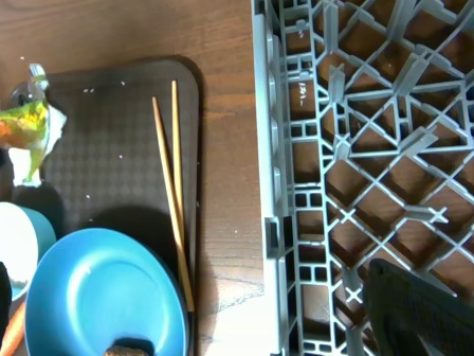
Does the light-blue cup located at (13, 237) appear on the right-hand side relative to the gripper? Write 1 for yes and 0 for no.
0
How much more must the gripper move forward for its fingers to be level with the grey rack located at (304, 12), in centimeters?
30.3 cm
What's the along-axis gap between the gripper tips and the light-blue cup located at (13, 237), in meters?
0.302 m
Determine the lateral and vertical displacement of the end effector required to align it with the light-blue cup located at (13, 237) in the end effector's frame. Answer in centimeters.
left: 23.9 cm; down: 21.0 cm
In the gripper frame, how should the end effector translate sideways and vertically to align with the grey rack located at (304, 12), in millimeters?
right: 113 mm; up: 67 mm
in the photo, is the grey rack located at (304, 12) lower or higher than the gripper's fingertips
higher
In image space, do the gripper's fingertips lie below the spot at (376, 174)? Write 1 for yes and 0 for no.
1
